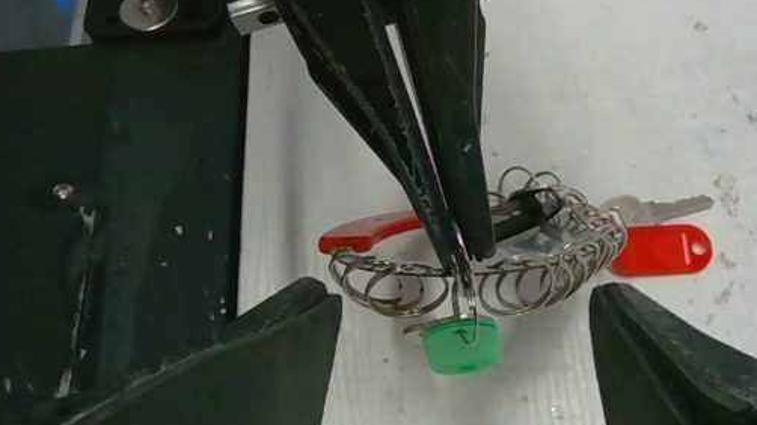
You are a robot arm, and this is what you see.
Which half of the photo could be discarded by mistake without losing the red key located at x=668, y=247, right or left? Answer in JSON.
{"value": "left"}
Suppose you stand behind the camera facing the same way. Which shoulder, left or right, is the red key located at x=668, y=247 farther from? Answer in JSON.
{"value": "left"}
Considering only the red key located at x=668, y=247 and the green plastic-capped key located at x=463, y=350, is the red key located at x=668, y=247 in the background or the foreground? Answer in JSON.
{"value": "the background"}
